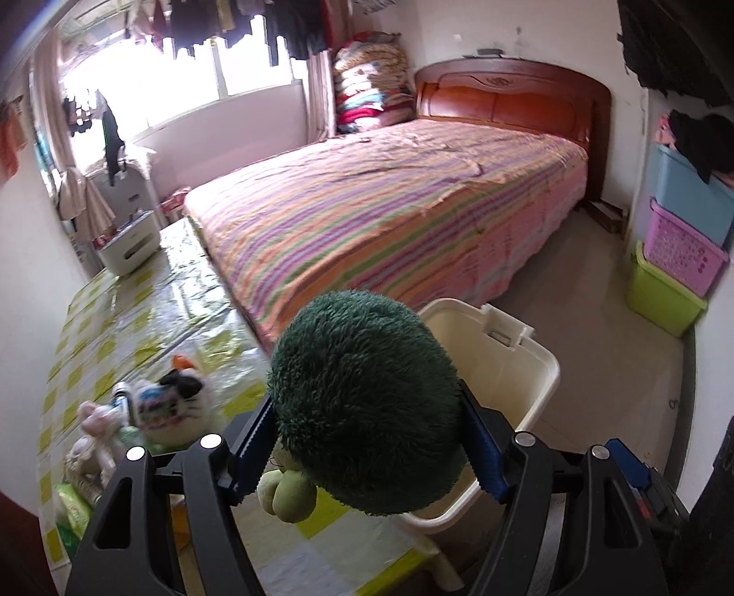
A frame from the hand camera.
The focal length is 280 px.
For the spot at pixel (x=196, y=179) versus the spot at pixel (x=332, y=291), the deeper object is the spot at pixel (x=196, y=179).
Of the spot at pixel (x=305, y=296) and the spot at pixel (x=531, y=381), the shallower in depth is the spot at pixel (x=531, y=381).
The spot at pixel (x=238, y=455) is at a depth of 0.066 m.
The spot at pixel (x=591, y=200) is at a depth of 1.381 m.
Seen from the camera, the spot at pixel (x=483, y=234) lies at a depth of 0.625 m.
